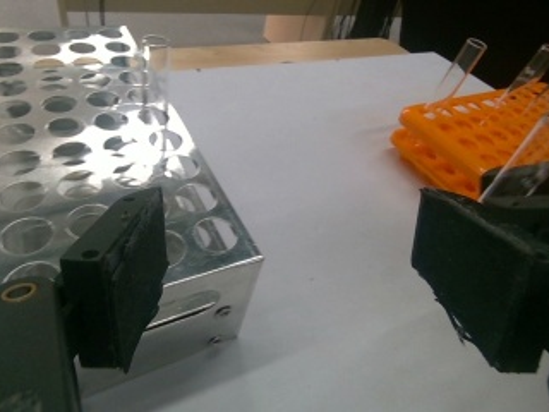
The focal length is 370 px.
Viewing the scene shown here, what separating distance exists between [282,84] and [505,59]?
0.968 m

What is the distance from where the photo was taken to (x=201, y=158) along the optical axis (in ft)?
0.642

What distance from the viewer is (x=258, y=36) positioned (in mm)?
2254

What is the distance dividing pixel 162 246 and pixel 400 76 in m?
0.495

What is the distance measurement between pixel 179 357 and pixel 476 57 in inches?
11.83

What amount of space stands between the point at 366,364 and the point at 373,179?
0.171 metres

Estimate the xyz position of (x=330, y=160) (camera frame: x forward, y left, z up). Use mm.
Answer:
(342, -50, 41)

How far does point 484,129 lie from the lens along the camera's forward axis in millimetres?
337

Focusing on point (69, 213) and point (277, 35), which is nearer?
point (69, 213)

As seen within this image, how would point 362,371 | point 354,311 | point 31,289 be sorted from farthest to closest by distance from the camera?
1. point 354,311
2. point 362,371
3. point 31,289

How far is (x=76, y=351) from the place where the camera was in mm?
67

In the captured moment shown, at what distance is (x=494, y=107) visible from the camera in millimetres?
373

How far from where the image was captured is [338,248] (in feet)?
0.884

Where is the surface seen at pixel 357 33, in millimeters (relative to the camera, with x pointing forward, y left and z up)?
(1482, -325, 679)

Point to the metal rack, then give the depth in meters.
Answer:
(84, 163), 0.174 meters

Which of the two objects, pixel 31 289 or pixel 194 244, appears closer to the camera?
pixel 31 289

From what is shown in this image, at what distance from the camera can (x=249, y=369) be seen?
0.642 feet

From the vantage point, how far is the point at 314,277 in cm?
24.7
